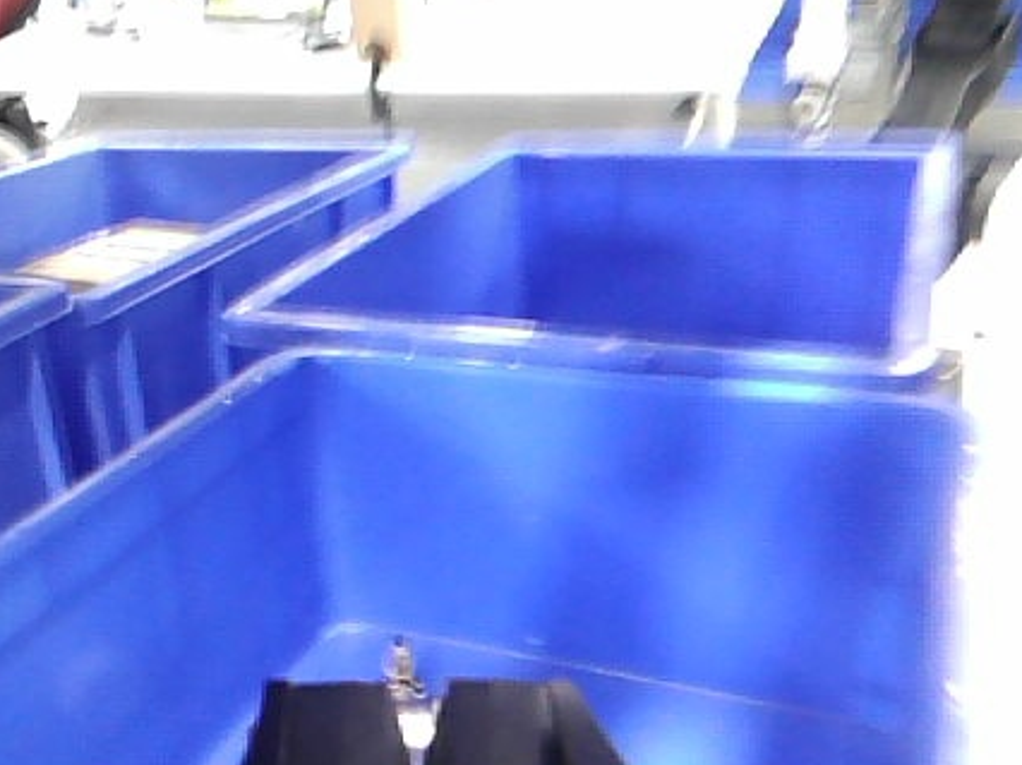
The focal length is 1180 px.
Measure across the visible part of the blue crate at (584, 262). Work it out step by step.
Physical size ≈ 36.5 cm
Edges: (303, 262), (946, 262)
Apparent size = 946 - 303 = 643 px
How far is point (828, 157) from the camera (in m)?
0.857
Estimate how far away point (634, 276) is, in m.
0.920
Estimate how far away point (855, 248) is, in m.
0.887
